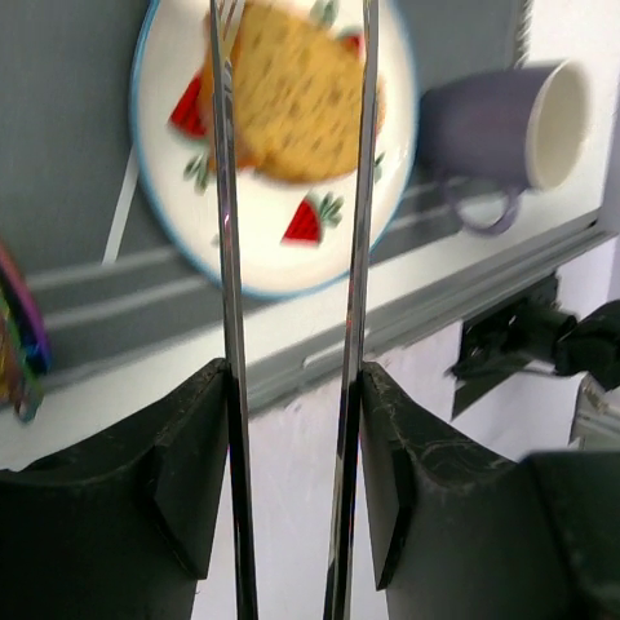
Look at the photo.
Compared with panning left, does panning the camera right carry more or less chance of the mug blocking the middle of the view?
more
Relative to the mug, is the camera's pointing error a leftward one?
yes
